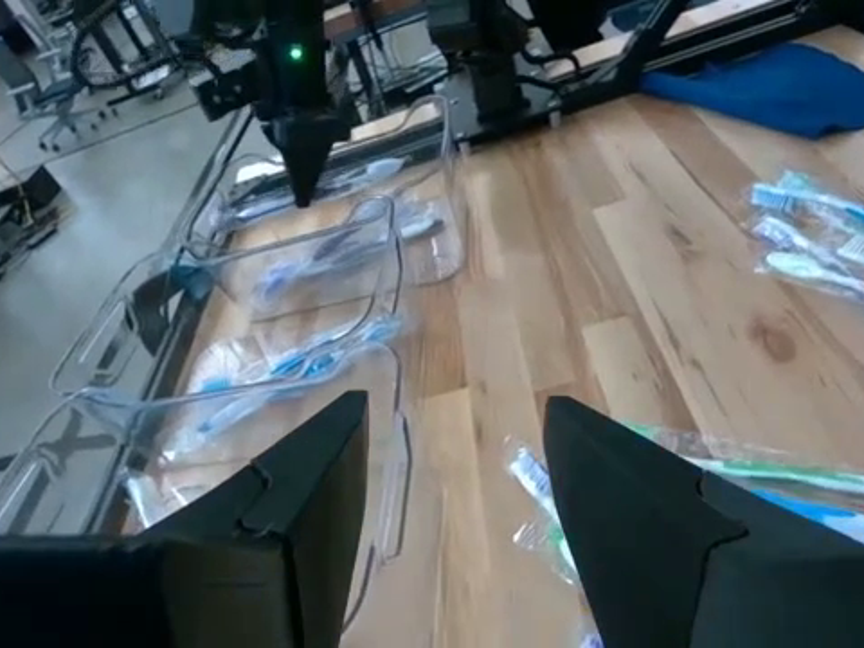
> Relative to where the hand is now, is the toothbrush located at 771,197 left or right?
right
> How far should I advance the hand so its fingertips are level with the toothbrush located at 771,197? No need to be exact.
36 centimeters
